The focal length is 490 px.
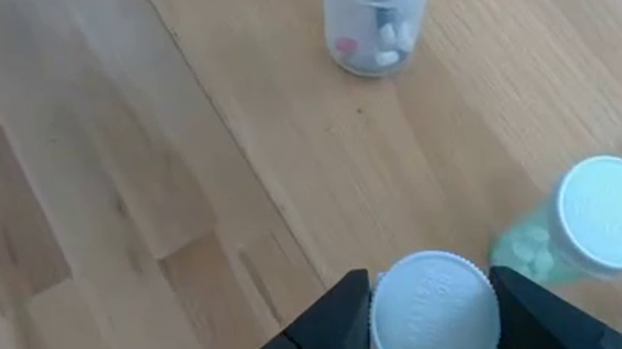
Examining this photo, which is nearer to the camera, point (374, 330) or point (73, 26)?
point (374, 330)

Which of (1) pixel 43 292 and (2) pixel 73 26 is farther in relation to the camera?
(2) pixel 73 26

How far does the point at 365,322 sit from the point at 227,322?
230 millimetres

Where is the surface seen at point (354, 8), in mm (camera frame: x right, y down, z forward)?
(14, -52, 156)

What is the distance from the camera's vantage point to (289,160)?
0.569ft

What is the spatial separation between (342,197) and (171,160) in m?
0.201

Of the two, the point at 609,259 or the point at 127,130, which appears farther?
the point at 127,130

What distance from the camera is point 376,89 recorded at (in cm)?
18.2

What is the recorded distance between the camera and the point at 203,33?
194 millimetres

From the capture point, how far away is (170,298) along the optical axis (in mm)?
307

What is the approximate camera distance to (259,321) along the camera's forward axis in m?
0.299

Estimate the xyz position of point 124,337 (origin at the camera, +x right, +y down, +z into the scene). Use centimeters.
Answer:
(-10.8, 9.6, 30.1)

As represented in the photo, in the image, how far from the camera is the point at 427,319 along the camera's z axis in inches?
3.71

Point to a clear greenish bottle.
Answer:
(438, 319)

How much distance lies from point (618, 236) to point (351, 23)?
10.6 centimetres

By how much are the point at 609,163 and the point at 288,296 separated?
0.232 meters

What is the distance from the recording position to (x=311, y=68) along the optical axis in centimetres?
18.7

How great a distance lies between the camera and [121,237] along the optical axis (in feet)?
1.060
